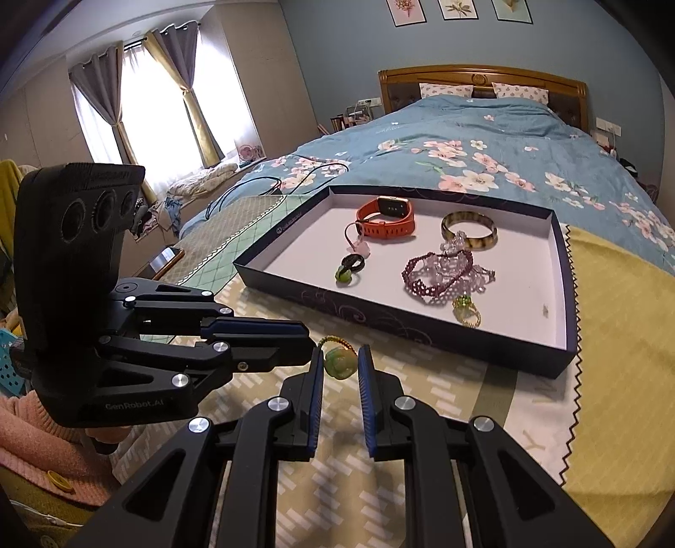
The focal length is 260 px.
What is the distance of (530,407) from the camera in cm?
11.4

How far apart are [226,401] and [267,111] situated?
2729 millimetres

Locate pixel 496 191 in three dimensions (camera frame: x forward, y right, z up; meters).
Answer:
(0.436, 0.326, 0.209)

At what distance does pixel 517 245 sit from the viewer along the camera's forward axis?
21.6cm

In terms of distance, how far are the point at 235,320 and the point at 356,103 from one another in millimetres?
2791

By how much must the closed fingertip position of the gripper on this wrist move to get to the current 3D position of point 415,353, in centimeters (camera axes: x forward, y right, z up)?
(3.8, 5.1, -0.6)

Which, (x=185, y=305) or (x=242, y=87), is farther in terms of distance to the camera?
(x=242, y=87)

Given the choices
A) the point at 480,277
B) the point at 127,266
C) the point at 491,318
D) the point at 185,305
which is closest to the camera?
the point at 185,305

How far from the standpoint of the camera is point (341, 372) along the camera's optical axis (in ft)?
0.411

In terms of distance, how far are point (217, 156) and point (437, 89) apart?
6.858 ft

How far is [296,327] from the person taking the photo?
141 millimetres

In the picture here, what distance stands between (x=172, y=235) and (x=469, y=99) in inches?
99.23

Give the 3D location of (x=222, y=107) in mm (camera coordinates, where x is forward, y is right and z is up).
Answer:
(1926, -1172, 1863)

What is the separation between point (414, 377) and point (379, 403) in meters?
0.085

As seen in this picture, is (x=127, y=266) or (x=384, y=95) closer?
(x=127, y=266)

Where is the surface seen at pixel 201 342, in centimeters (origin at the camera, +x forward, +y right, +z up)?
(11.3, -6.7, -2.5)

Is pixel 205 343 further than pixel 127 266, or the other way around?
pixel 127 266

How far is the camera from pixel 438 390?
14.4cm

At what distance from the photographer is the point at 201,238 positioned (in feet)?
1.362

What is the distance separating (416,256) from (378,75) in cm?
254.4

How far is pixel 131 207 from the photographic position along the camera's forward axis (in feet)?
0.367

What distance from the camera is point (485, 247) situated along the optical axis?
0.225 meters

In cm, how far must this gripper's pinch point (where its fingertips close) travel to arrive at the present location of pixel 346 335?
6.6

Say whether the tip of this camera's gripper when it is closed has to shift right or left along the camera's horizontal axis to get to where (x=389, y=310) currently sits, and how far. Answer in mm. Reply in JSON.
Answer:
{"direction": "right", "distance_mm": 31}

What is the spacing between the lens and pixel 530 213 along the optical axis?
21.7cm

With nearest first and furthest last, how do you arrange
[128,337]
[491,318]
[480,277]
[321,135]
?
[128,337]
[491,318]
[480,277]
[321,135]

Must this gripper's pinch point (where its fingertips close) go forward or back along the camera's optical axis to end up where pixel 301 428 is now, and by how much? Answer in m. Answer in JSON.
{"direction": "back", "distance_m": 0.057}
